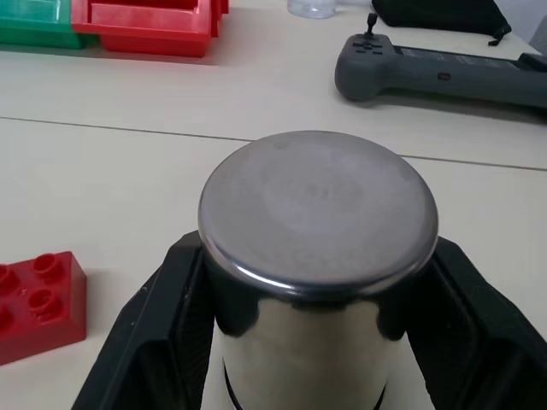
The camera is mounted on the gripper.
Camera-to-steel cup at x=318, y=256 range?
60 mm
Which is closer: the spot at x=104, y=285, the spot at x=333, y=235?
the spot at x=333, y=235
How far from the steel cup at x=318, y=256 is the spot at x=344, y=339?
18 mm
